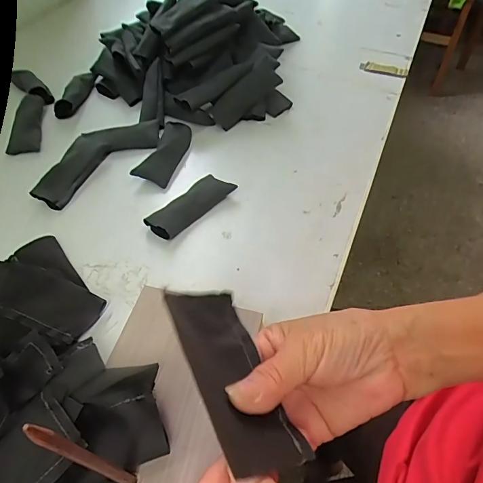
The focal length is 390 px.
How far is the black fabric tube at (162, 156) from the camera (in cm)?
49.7
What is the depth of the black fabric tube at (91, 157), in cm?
49.9
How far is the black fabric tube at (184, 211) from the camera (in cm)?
44.6
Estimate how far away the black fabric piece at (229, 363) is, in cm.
22.0
